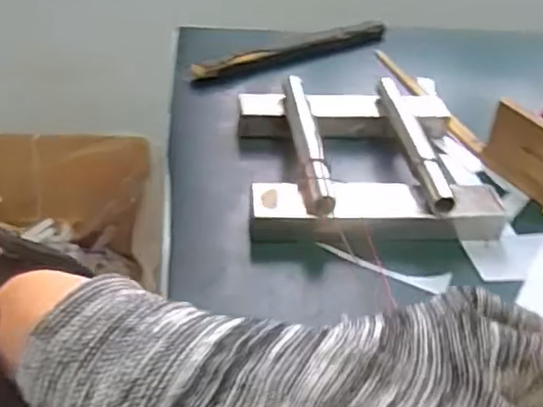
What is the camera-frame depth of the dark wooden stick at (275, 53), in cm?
73.5
